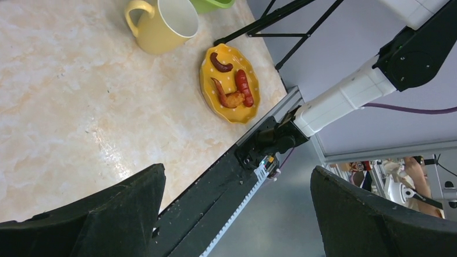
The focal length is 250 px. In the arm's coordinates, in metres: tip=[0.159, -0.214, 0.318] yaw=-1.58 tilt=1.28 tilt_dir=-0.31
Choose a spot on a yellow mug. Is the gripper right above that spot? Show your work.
Yellow mug: at (166, 27)
Going straight down, the gripper lands at: (85, 195)
Offset right in the image ≈ 0.047 m
Offset up in the image ≈ 0.254 m
Image right, in the arm's axes = (cos(yaw), sin(yaw)) = (cos(-1.58), sin(-1.58)) = (-0.009, -1.000)
Image up, in the arm's axes = (-sin(yaw), cos(yaw)) = (1.000, -0.009)
Move = offset right * image right + offset up * image up = 0.047 * (-0.009, -1.000) + 0.254 * (1.000, -0.009) = (0.254, -0.049) m
New position = tip + move = (0.159, -0.214) + (0.254, -0.049) = (0.413, -0.263) m
Length of the move = sqrt(0.254^2 + (-0.049)^2) = 0.259 m
Lined up (within 0.02 m)? 0.259 >= 0.02, so no
